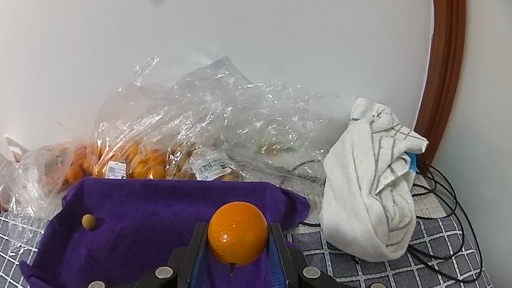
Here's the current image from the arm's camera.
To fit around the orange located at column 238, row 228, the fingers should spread 2.9 cm.
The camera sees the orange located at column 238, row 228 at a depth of 10.3 cm.
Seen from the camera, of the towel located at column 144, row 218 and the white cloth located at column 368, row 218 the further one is the towel.
